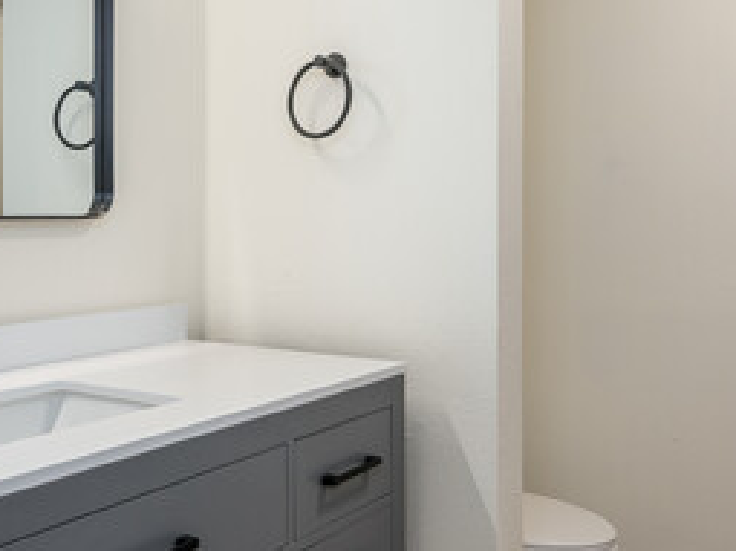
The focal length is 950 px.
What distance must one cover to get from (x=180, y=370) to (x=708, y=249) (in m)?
1.45

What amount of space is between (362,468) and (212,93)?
101cm

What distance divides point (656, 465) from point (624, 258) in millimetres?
561

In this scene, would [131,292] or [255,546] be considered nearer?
[255,546]

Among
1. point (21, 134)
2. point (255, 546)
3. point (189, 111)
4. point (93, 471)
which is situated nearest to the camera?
point (93, 471)

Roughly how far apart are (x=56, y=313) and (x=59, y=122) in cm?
39

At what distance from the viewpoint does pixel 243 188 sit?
2.21 meters

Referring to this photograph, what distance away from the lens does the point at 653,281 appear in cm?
260

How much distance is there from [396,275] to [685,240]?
95 cm

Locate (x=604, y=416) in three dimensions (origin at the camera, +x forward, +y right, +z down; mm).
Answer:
(2689, 648, 384)

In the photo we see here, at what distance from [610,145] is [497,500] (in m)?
1.15

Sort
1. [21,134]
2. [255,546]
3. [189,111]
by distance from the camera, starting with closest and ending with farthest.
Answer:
[255,546]
[21,134]
[189,111]

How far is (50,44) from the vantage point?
184cm

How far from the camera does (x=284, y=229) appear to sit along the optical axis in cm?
215

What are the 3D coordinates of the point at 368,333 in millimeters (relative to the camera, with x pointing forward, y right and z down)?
(2048, -3, 120)

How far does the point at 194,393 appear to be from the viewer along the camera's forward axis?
5.16 ft

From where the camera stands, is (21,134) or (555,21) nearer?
(21,134)

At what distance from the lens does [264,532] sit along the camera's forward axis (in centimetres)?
150

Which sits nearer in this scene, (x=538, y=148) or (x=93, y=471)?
(x=93, y=471)

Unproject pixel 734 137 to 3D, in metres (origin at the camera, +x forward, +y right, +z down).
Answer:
(2.46, 0.93, -0.36)

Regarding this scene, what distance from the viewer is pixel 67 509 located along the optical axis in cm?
115

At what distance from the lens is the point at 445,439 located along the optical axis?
6.43 ft

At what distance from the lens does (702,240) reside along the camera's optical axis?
2.52m
